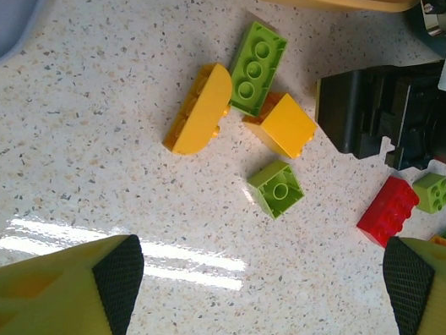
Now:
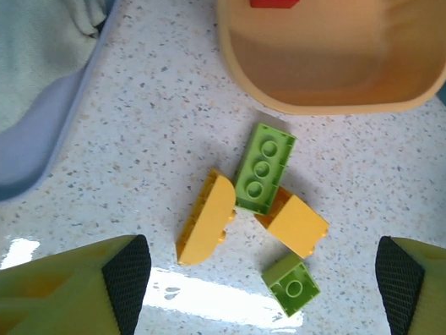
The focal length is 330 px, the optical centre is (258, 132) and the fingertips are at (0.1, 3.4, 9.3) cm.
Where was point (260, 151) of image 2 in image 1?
[253, 52]
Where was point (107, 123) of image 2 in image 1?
[91, 1]
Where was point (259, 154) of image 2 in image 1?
[251, 55]
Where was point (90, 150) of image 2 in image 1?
[71, 29]
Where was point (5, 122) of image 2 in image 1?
out of view
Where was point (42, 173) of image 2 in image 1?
[13, 48]
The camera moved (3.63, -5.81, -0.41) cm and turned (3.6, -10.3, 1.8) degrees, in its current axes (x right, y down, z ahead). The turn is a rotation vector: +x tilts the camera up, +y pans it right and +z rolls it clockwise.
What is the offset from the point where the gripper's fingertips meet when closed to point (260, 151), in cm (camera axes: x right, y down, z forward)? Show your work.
In image 1: (253, 52)
Lens distortion: small
Without the rotation = (253, 52) rotated by (-3.6, 10.3, -1.8) degrees = (310, 72)
Parallax in y = 72 − 151 = -79 px
Pixels from centre = 72 − 132 = -60 px
Depth = (focal length × move down − pixels from centre × move ahead) / parallax = (330 × (-5.81) − (-60) × (-0.41)) / (-79) = (-1917.3 − 24.6) / (-79) = -1941.9 / (-79) = 24.6 cm
Right of the camera = (x − centre x) × depth / focal length = (260 − 258) × 24.6 / 330 = 0.1 cm
Down from the camera = (y − centre y) × depth / focal length = (151 − 132) × 24.6 / 330 = 1.4 cm
From the fingertips = (right, down, depth) − fingertips = (0.1, 1.4, 24.6) − (0.1, 3.4, 9.3) = (0.0, -2.0, 15.3) cm
Would closing now pinch that exact spot? no
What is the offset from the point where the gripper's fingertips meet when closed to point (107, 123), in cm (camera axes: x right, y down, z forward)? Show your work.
In image 1: (91, 1)
Lens distortion: small
Without the rotation = (91, 1) rotated by (-3.6, 10.3, -1.8) degrees = (159, 36)
Parallax in y = 36 − 123 = -87 px
Pixels from centre = 36 − 132 = -96 px
Depth = (focal length × move down − pixels from centre × move ahead) / parallax = (330 × (-5.81) − (-96) × (-0.41)) / (-87) = (-1917.3 − 39.36) / (-87) = -1956.66 / (-87) = 22.5 cm
Right of the camera = (x − centre x) × depth / focal length = (107 − 258) × 22.5 / 330 = -10.3 cm
Down from the camera = (y − centre y) × depth / focal length = (123 − 132) × 22.5 / 330 = -0.6 cm
From the fingertips = (right, down, depth) − fingertips = (-10.3, -0.6, 22.5) − (0.1, 3.4, 9.3) = (-10.4, -4.0, 13.2) cm
Would closing now pinch that exact spot? no
